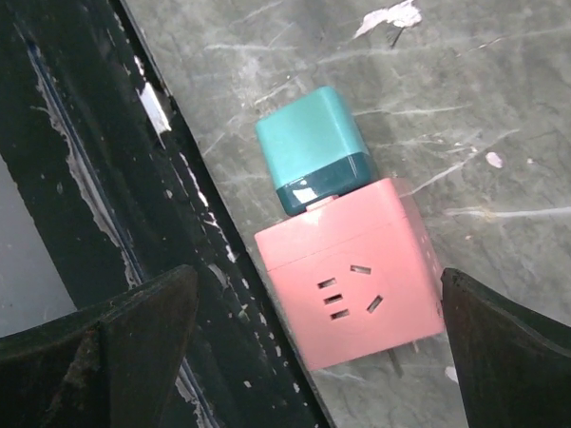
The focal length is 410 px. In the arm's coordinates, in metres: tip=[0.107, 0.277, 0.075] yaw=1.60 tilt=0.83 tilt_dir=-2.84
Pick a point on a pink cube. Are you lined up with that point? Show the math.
Pink cube: pixel (350, 259)
Spot straight below the gripper: (322, 273)
Error right in the picture ~ 0.010 m
Error up in the picture ~ 0.006 m
Picture right, in the arm's axes = (cos(yaw), sin(yaw)) = (cos(1.60), sin(1.60)) = (-0.029, 1.000)
Picture up, in the arm's axes = (-sin(yaw), cos(yaw)) = (-1.000, -0.029)
Move = error right * picture right + error up * picture up = 0.010 * (-0.029, 1.000) + 0.006 * (-1.000, -0.029) = (-0.006, 0.010) m
Goal = tip + move = (0.107, 0.277) + (-0.006, 0.010) = (0.101, 0.287) m
Length of the move = sqrt((-0.006)**2 + 0.010**2) = 0.012 m
Lined up (within 0.02 m)? 0.012 < 0.02, so yes
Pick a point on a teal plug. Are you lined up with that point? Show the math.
Teal plug: pixel (318, 160)
Spot straight below the gripper: (322, 273)
Error right in the picture ~ -0.008 m
Error up in the picture ~ 0.043 m
Picture right, in the arm's axes = (cos(yaw), sin(yaw)) = (cos(1.60), sin(1.60)) = (-0.029, 1.000)
Picture up, in the arm's axes = (-sin(yaw), cos(yaw)) = (-1.000, -0.029)
Move = error right * picture right + error up * picture up = -0.008 * (-0.029, 1.000) + 0.043 * (-1.000, -0.029) = (-0.043, -0.009) m
Goal = tip + move = (0.107, 0.277) + (-0.043, -0.009) = (0.064, 0.268) m
Length of the move = sqrt((-0.043)**2 + (-0.009)**2) = 0.044 m
Lined up (within 0.02 m)? 0.044 >= 0.02, so no
